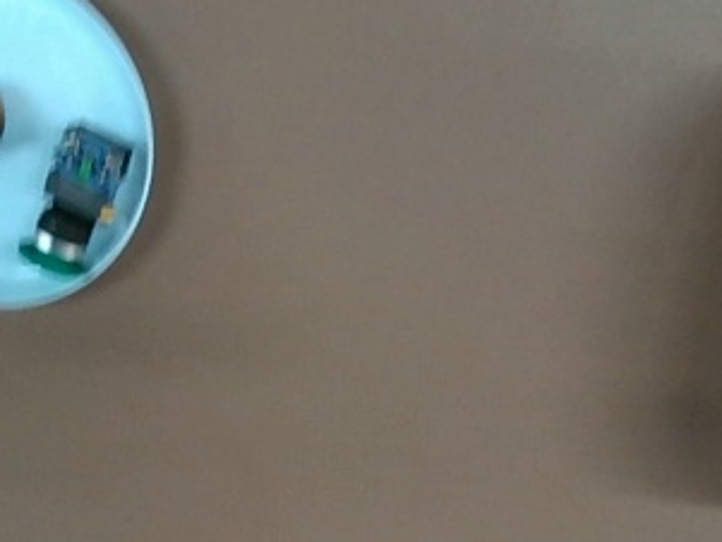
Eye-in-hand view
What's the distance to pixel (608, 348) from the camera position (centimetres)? Maybe 53.8 cm.
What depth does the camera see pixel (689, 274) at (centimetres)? It's about 52.6 cm away.
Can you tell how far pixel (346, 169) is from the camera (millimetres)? The depth is 513 mm.
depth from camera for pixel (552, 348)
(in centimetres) Estimated at 53.9 cm.
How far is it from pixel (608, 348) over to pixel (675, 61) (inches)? ~6.3 in
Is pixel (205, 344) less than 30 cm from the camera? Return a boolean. False
